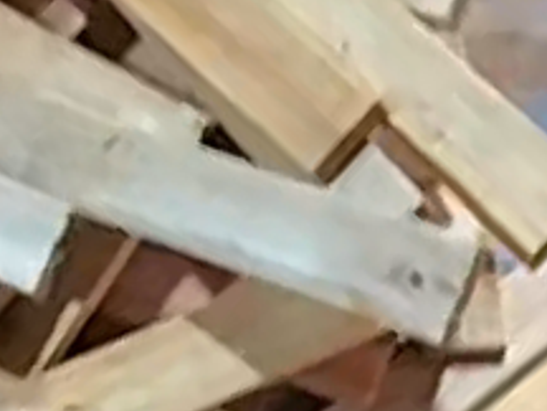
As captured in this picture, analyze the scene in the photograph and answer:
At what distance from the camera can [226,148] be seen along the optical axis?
61.9 cm

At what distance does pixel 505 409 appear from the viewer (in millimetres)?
683

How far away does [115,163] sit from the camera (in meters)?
0.61

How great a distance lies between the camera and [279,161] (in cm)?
60.2

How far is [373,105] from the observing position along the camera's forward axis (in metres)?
0.59

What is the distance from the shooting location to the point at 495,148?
22.81 inches

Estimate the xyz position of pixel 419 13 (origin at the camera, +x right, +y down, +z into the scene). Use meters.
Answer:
(0.059, -0.078, 0.624)

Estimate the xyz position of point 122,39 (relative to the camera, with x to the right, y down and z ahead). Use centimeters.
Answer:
(-6.7, -7.4, 67.9)

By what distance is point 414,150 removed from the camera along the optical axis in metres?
0.59

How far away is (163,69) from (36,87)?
0.06 metres

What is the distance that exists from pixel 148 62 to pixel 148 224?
97 millimetres

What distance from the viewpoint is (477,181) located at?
577 millimetres

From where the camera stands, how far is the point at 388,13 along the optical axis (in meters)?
0.62

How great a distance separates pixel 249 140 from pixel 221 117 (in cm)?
1.8

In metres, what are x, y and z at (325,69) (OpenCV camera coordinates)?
(0.021, -0.054, 0.610)
